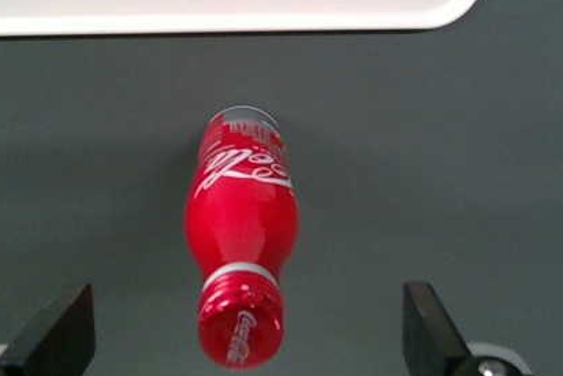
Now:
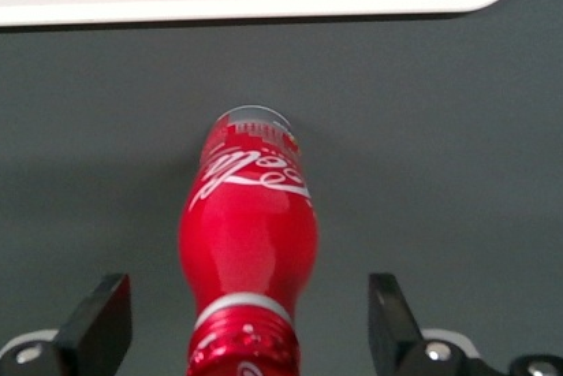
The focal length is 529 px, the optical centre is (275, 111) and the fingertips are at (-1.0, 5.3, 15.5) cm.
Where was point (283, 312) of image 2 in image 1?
[270, 276]
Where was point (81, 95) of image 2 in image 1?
[91, 94]
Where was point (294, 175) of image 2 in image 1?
[280, 170]
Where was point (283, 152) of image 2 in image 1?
[270, 149]
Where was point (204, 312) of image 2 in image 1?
[210, 276]
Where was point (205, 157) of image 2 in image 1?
[204, 152]
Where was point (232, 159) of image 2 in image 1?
[229, 156]
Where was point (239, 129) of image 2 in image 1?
[233, 128]
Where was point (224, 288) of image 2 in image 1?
[225, 258]
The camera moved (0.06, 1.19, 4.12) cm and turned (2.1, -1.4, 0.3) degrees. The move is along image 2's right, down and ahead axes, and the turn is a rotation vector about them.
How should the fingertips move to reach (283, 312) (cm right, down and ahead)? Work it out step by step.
In image 1: (270, 276)
Lens distortion: small, but the point shifts too little to triangulate reliably
Depth ≈ 14.3 cm
Right of the camera = (x − centre x) × depth ÷ focal length = (283 − 275) × 14.3 ÷ 529 = 0.2 cm
Down from the camera = (y − centre y) × depth ÷ focal length = (312 − 111) × 14.3 ÷ 529 = 5.4 cm
From the fingertips = (right, down, depth) − fingertips = (0.2, 5.4, 14.3) − (-1.0, 5.3, 15.5) = (1.2, 0.1, -1.2) cm
Would closing now pinch that exact spot? yes
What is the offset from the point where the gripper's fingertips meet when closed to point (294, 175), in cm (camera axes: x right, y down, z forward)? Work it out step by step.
In image 1: (280, 170)
Lens distortion: small
With the camera's turn undone = (280, 170) rotated by (-2.1, 1.4, -0.3) degrees = (293, 190)
Disparity in y = 190 − 175 = 15 px
Pixels from centre = 190 − 111 = 79 px
Depth = (focal length × move down − pixels from centre × move ahead) ÷ disparity = (529 × 1.19 − 79 × 4.12) ÷ 15 = (629.51 − 325.48) ÷ 15 = 304.03 ÷ 15 = 20.3 cm
Right of the camera = (x − centre x) × depth ÷ focal length = (294 − 275) × 20.3 ÷ 529 = 0.7 cm
Down from the camera = (y − centre y) × depth ÷ focal length = (175 − 111) × 20.3 ÷ 529 = 2.5 cm
From the fingertips = (right, down, depth) − fingertips = (0.7, 2.5, 20.3) − (-1.0, 5.3, 15.5) = (1.7, -2.8, 4.8) cm
Would closing now pinch that exact spot? no
